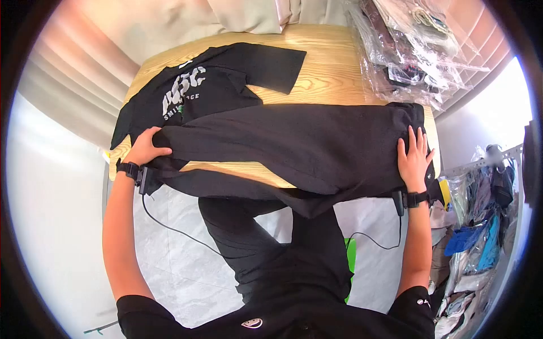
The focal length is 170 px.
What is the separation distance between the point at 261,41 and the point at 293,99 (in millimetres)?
283

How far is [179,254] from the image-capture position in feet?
3.664

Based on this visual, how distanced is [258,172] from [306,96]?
0.763 feet

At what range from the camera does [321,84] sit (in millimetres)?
430

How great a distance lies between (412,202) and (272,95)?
0.443m

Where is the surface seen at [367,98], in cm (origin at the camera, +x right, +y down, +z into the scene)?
(25.6, -17.9, 40.1)

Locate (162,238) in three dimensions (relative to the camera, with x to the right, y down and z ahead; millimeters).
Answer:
(-969, 657, 1173)

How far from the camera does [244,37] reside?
20.34 inches

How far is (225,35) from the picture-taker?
1.772 ft

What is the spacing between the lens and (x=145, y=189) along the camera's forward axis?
0.340m

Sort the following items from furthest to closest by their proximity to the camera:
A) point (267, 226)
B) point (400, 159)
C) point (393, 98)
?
point (267, 226) → point (393, 98) → point (400, 159)

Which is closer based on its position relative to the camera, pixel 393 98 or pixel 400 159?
pixel 400 159

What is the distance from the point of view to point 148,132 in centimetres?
37.3

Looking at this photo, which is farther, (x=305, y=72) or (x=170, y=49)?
(x=170, y=49)

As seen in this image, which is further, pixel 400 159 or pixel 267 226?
pixel 267 226

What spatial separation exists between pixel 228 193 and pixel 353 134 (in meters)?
0.322

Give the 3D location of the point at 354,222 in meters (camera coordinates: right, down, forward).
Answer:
(0.512, 0.381, 0.979)

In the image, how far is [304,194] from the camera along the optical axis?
382 mm

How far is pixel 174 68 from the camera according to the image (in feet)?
1.699

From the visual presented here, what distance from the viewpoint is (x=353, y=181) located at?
1.226 ft

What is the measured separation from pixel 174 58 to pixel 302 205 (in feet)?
2.433

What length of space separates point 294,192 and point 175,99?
1.469 ft

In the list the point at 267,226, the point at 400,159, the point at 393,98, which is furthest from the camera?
the point at 267,226
